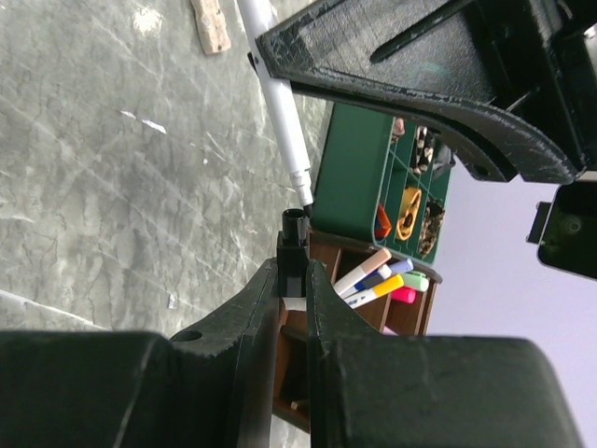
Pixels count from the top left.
Q: Which is nearest the camera out of the small black cap @ (x=295, y=245) and the spot at (x=163, y=386)?
A: The spot at (x=163, y=386).
Q: Which is nearest the camera out of the spot at (x=440, y=95) and the spot at (x=34, y=31)?
A: The spot at (x=440, y=95).
Q: Which is nearest the camera out of the spot at (x=140, y=212) and the spot at (x=52, y=39)?
A: The spot at (x=52, y=39).
Q: Which is nearest the camera out of the spot at (x=272, y=203) and the spot at (x=581, y=195)?
A: The spot at (x=581, y=195).
